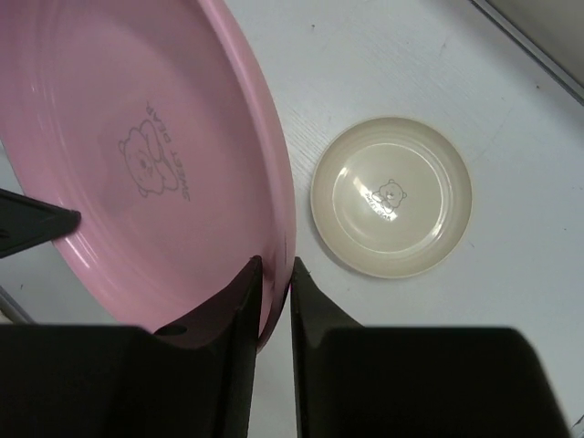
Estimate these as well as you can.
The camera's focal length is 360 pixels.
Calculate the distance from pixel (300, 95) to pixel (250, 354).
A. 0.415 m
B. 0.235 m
A. 0.415 m

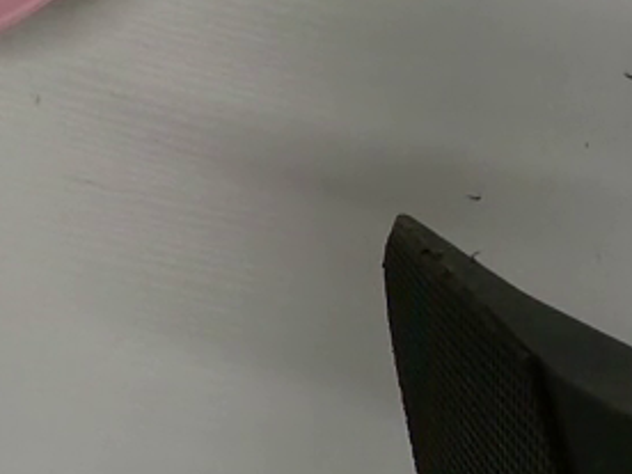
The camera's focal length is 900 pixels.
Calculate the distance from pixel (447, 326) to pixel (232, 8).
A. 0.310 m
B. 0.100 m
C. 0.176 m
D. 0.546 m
C. 0.176 m

